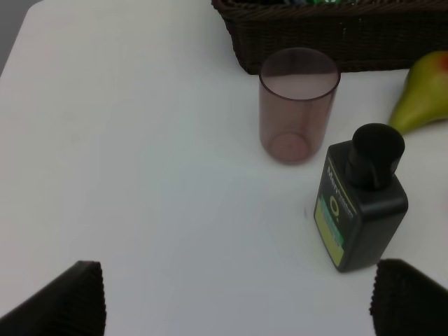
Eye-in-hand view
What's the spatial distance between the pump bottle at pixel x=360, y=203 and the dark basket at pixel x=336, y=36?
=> Approx. 8.8 inches
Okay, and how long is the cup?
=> Approx. 4.1 inches
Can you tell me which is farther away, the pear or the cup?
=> The pear
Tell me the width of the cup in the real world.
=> Approx. 2.4 inches
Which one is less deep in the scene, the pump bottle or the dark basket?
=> The pump bottle
